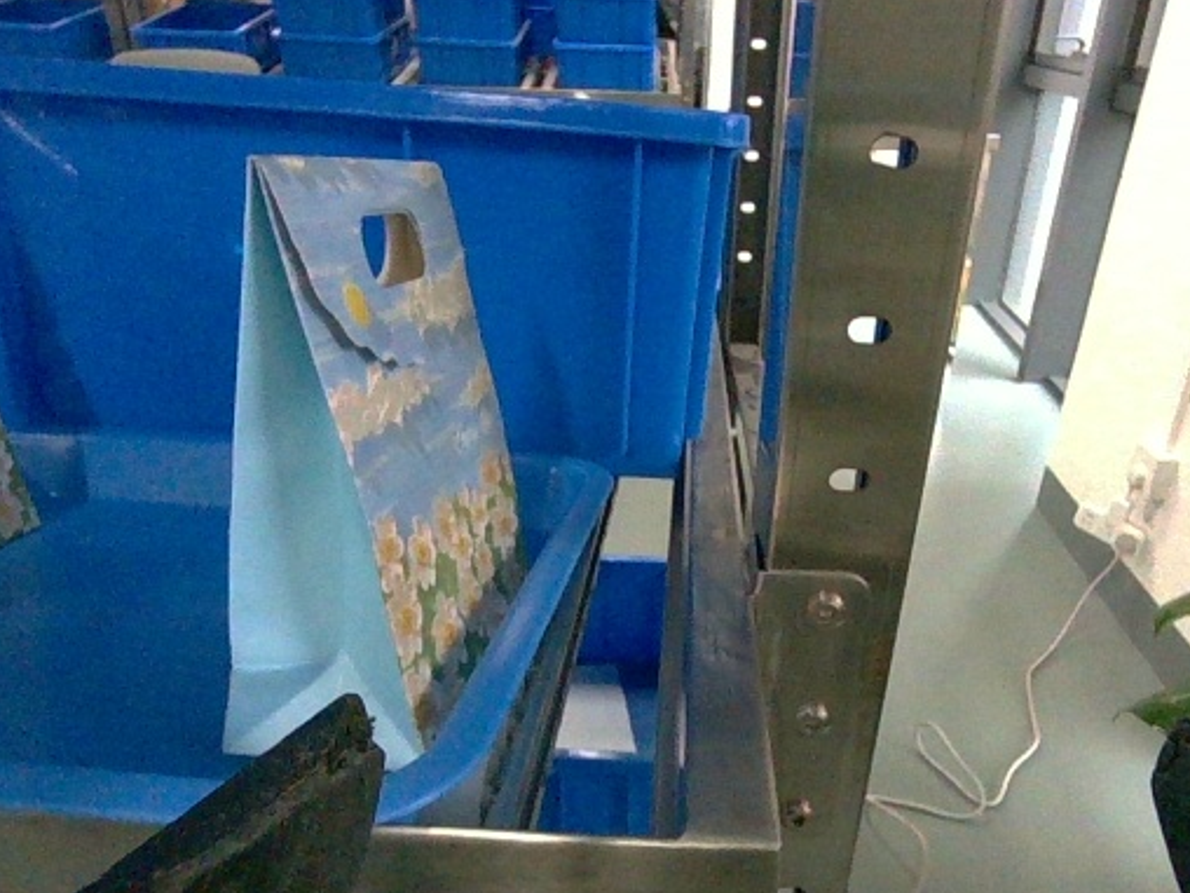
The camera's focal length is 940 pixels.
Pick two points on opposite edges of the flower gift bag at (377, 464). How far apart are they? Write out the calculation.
Actual size ≈ 15.2 cm
Opposite edges: (372, 713), (384, 162)
Apparent size = √((384 - 372)² + (713 - 162)²) = 551 px
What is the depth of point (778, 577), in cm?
31.5
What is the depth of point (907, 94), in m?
0.241
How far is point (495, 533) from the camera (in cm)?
32.7
